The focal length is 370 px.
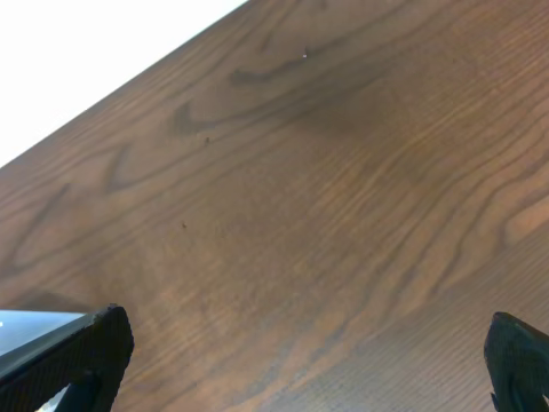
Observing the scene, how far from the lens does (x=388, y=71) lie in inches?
13.72

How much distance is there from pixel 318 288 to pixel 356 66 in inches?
8.48

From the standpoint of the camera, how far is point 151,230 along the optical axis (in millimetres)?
371

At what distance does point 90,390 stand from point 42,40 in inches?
18.22

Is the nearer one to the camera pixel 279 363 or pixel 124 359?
pixel 124 359

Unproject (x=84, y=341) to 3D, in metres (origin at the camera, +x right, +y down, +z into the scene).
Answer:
(-0.040, 0.029, 0.081)

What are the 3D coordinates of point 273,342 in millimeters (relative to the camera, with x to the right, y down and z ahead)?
(0, 118, 322)

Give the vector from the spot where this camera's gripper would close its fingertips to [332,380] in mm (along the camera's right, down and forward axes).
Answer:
(41, 110, 210)

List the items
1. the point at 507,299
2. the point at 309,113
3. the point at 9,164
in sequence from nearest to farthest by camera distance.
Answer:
the point at 507,299 → the point at 309,113 → the point at 9,164

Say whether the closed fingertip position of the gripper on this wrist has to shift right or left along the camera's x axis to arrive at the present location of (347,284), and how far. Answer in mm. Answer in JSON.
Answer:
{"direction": "right", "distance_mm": 56}

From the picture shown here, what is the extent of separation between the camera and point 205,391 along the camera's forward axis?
0.327m

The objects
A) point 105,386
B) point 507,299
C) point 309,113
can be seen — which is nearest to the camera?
point 105,386

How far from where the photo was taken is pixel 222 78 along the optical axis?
15.33 inches

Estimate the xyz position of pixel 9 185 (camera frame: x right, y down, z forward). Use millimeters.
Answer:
(-285, -22, 421)

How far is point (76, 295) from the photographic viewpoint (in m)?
0.375

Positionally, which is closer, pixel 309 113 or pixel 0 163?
pixel 309 113

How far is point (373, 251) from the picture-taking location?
0.318 meters

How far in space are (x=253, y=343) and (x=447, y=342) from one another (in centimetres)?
16.3

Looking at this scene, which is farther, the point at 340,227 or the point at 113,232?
the point at 113,232

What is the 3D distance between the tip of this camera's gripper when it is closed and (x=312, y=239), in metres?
0.239

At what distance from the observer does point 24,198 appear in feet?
1.356

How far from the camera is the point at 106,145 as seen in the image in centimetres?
40.4

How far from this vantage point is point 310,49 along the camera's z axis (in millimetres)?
373

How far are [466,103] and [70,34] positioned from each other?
16.65 inches

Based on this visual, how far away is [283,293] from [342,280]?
0.054 m

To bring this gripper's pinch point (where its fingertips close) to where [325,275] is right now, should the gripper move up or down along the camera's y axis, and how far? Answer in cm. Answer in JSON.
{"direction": "down", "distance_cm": 2.6}

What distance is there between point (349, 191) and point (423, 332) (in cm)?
13.4
